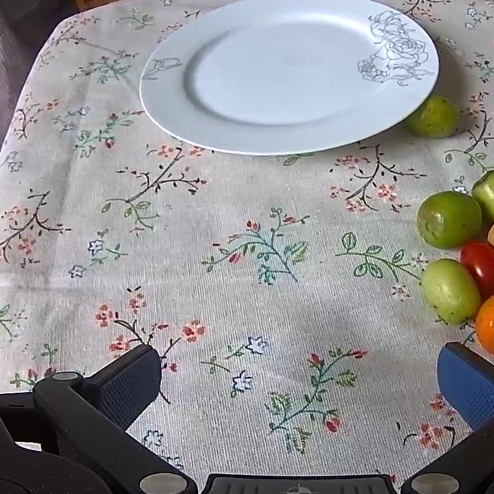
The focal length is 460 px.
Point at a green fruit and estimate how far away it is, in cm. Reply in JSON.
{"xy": [449, 219], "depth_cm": 21.8}
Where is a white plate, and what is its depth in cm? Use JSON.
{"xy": [280, 73], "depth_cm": 31.3}
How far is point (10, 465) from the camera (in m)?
0.057
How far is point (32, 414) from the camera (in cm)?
8.3
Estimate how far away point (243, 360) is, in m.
0.201
